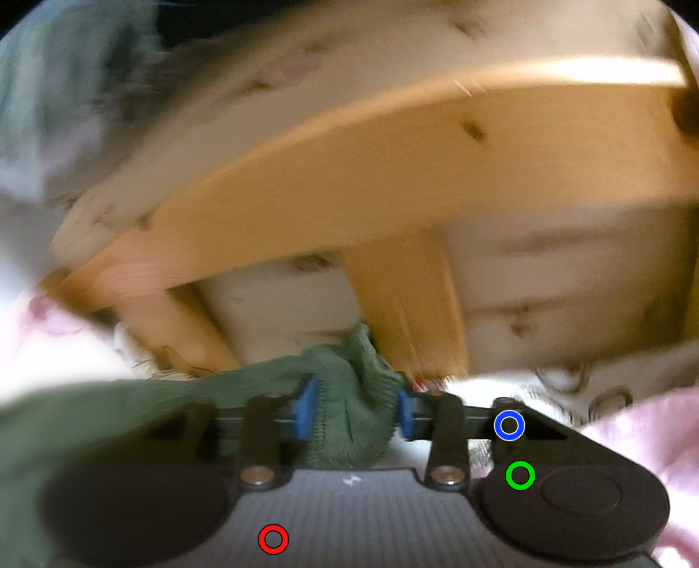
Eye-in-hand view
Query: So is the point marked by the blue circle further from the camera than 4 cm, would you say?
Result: Yes.
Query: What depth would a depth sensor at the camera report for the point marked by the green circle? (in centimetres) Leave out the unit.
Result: 5.0
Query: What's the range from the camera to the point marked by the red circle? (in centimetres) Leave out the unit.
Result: 3.9
